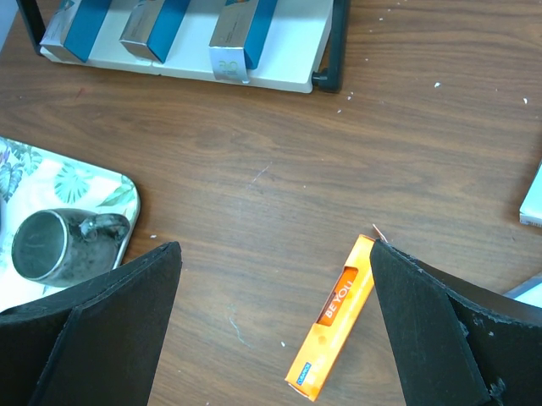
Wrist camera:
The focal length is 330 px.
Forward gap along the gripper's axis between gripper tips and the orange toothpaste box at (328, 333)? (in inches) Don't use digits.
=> one inch
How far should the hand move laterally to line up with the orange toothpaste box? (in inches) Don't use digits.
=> two inches right
